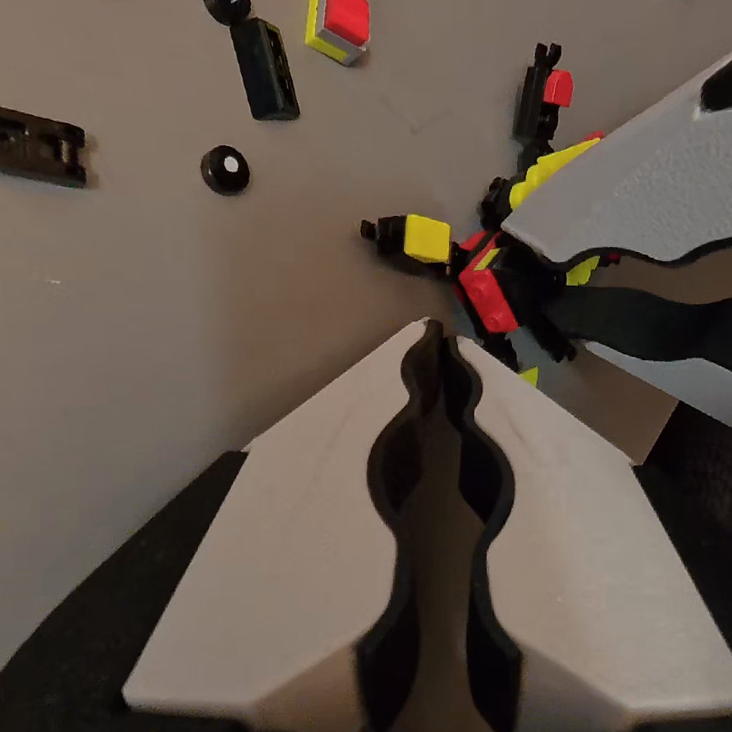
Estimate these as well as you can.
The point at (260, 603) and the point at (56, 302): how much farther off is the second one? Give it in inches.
1.2

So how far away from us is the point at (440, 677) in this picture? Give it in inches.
6.0

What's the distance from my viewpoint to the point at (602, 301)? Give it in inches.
5.3

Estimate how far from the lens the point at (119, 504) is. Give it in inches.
4.3

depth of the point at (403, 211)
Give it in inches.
5.9

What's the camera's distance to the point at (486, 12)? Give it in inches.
6.7

